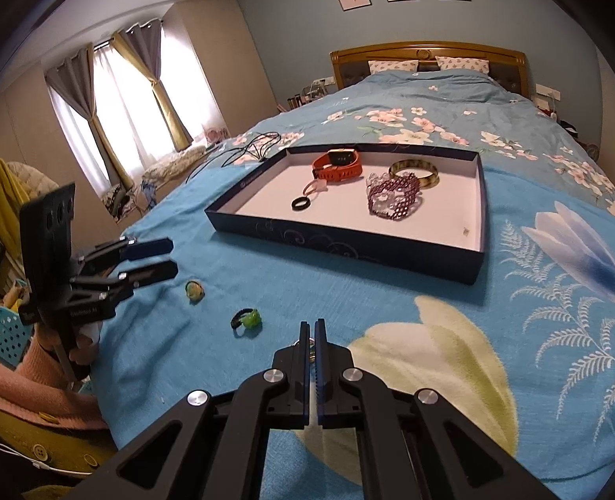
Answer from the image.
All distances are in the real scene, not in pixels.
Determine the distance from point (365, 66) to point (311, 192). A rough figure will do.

219cm.

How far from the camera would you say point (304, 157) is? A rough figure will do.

37cm.

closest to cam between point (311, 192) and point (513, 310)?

Point (513, 310).

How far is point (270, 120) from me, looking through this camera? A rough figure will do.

130cm.

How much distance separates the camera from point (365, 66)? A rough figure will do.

169cm.

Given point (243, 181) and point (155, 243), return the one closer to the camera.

Point (155, 243).

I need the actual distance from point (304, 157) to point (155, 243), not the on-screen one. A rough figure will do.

26cm.

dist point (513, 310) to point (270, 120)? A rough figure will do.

148cm.

